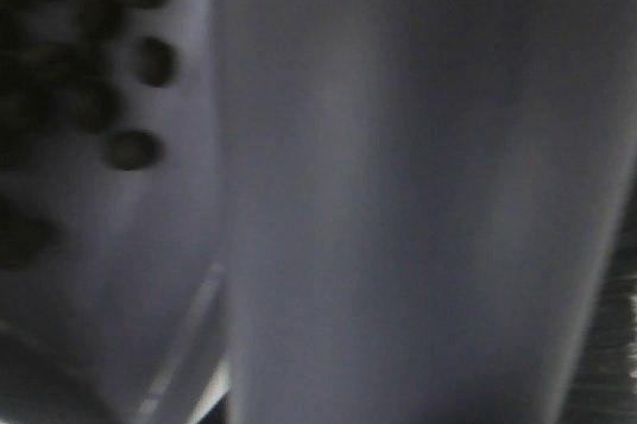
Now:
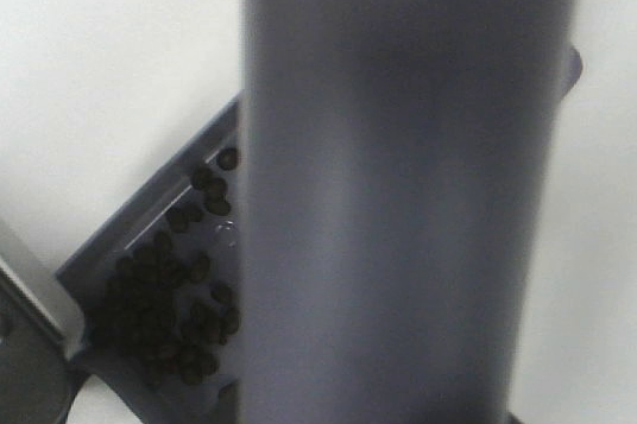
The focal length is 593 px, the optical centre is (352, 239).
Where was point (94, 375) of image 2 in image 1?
out of view
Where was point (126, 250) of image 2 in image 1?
out of view
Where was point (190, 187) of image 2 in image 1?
out of view
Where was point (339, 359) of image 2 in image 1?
moved
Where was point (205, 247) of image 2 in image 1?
out of view
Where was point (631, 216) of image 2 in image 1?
out of view
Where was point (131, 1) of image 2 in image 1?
out of view
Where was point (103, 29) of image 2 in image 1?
out of view
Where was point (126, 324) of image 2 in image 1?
out of view
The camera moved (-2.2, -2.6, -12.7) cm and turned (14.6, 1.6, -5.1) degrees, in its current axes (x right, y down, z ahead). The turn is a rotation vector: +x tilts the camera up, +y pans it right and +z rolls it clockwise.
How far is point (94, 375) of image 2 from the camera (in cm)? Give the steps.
Match in image 1: out of view, so can't triangulate
Estimated depth ≈ 25.1 cm
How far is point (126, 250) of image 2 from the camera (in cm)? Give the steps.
Match in image 1: out of view, so can't triangulate
Estimated depth ≈ 24.3 cm
